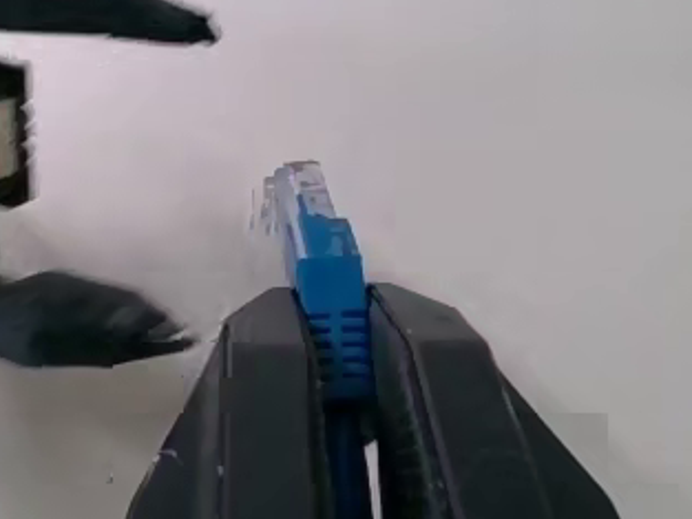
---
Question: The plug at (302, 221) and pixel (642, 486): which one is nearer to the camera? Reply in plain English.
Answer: The nearer one is the plug at (302, 221).

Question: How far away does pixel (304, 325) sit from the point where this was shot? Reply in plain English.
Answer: Pixel (304, 325) sits about 0.085 m away.

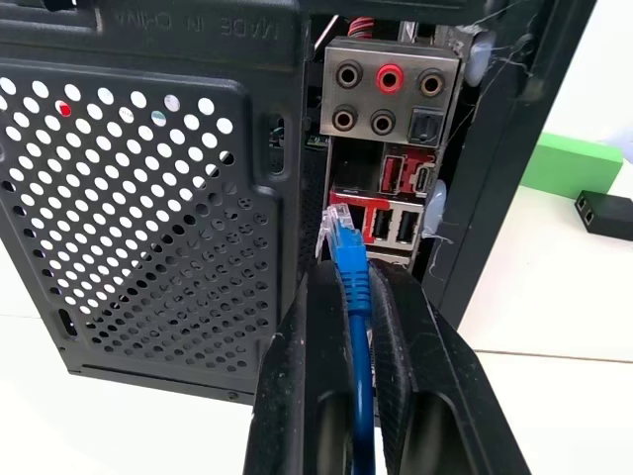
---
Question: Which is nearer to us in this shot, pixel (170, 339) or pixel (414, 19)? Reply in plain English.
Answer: Pixel (414, 19) is closest.

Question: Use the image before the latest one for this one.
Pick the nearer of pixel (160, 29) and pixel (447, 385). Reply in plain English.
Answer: It looks like pixel (447, 385) is nearer.

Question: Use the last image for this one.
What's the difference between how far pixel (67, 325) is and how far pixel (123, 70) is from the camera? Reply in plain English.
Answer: Around 0.070 m deeper.

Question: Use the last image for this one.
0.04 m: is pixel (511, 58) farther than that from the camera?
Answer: Yes.

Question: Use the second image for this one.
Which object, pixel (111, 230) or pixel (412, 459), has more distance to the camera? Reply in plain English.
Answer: Probably pixel (111, 230).

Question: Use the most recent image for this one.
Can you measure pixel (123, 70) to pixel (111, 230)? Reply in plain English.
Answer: 0.059 m or so.

